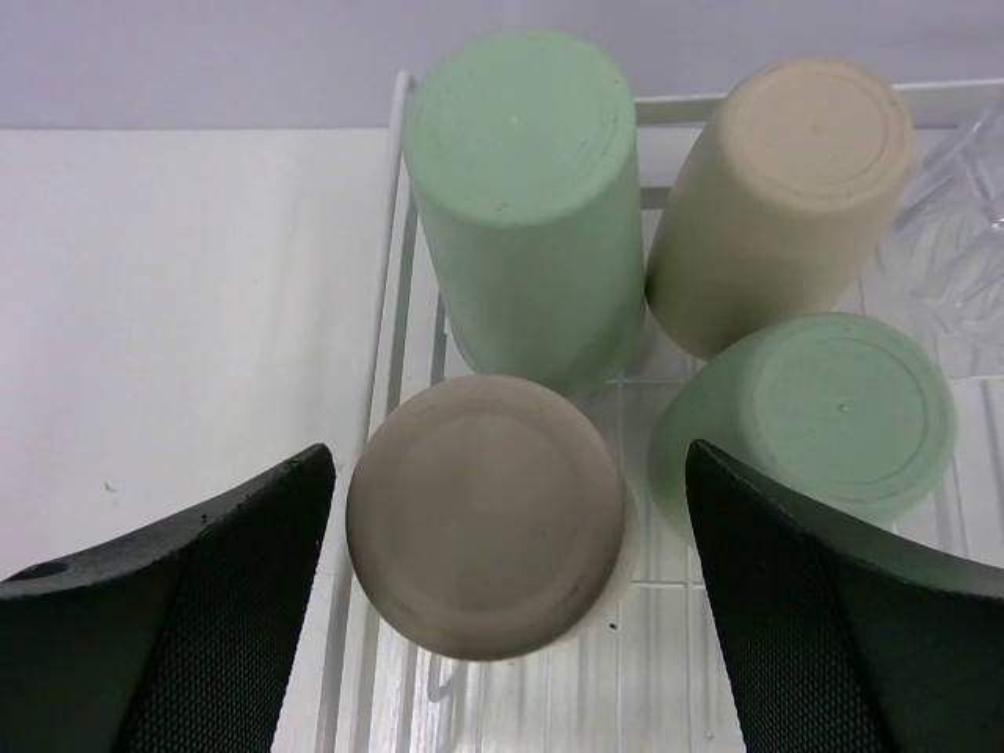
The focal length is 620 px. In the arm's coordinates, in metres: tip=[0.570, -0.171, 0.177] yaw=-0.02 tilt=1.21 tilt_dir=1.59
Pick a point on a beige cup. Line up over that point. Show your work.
Beige cup: at (778, 212)
Where the gripper would land: (504, 456)
Error right in the picture ~ 0.077 m
Error up in the picture ~ 0.069 m
Picture right, in the arm's axes = (cos(yaw), sin(yaw)) = (cos(-0.02), sin(-0.02)) = (1.000, -0.020)
Picture up, in the arm's axes = (-sin(yaw), cos(yaw)) = (0.020, 1.000)
Move = error right * picture right + error up * picture up = 0.077 * (1.000, -0.020) + 0.069 * (0.020, 1.000) = (0.078, 0.067) m
Goal = tip + move = (0.570, -0.171) + (0.078, 0.067) = (0.648, -0.104) m
Length of the move = sqrt(0.078**2 + 0.067**2) = 0.103 m
Lined up to begin with (within 0.02 m)? 0.103 >= 0.02, so no
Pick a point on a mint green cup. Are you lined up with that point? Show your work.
Mint green cup: at (521, 134)
Where the gripper would land: (504, 456)
Error right in the picture ~ 0.006 m
Error up in the picture ~ 0.077 m
Picture right, in the arm's axes = (cos(yaw), sin(yaw)) = (cos(-0.02), sin(-0.02)) = (1.000, -0.020)
Picture up, in the arm's axes = (-sin(yaw), cos(yaw)) = (0.020, 1.000)
Move = error right * picture right + error up * picture up = 0.006 * (1.000, -0.020) + 0.077 * (0.020, 1.000) = (0.008, 0.077) m
Goal = tip + move = (0.570, -0.171) + (0.008, 0.077) = (0.578, -0.094) m
Length of the move = sqrt(0.008**2 + 0.077**2) = 0.077 m
Lined up (within 0.02 m)? 0.077 >= 0.02, so no
